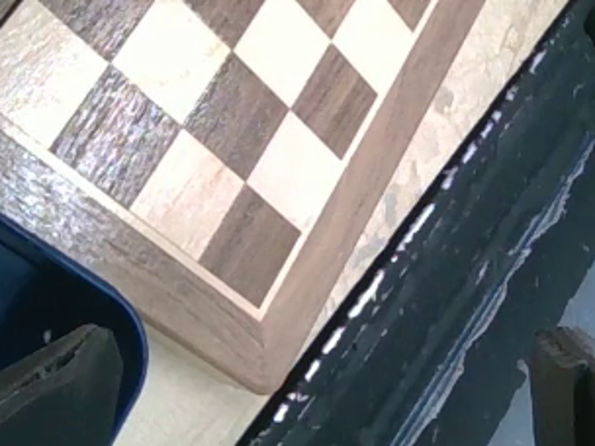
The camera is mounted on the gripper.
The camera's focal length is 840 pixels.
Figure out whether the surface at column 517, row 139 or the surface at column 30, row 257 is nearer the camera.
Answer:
The surface at column 30, row 257
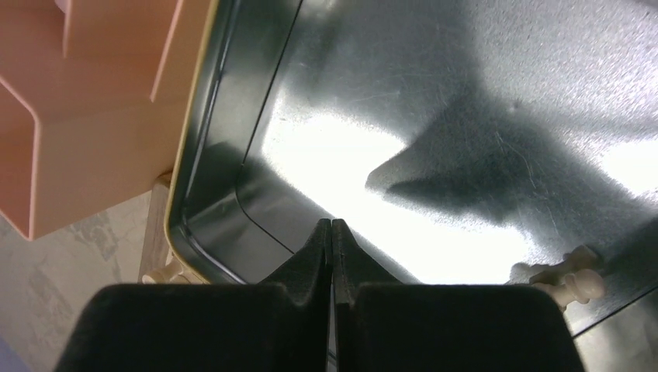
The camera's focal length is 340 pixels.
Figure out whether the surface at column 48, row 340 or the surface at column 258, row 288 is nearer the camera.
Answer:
The surface at column 258, row 288
